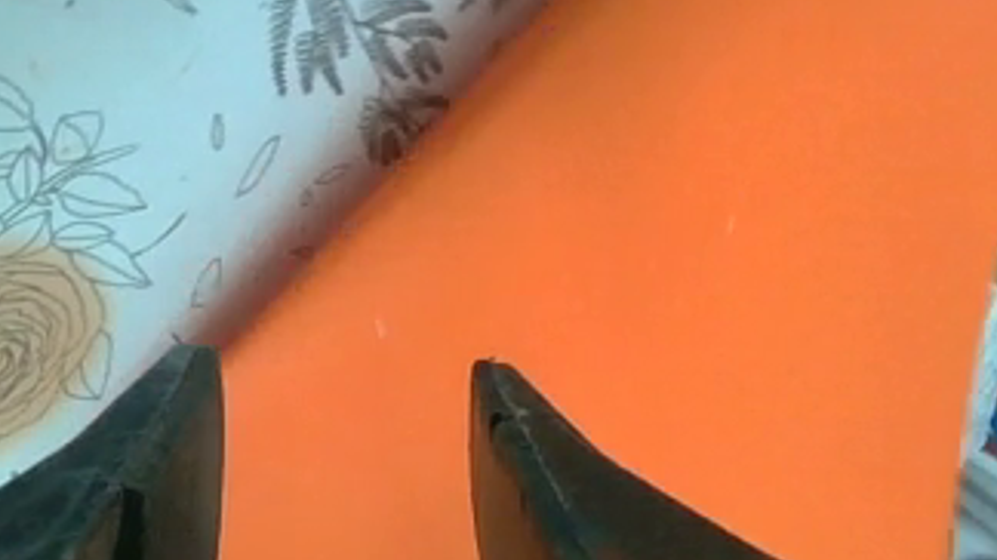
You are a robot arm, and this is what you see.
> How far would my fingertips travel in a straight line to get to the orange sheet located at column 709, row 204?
12.0 cm.
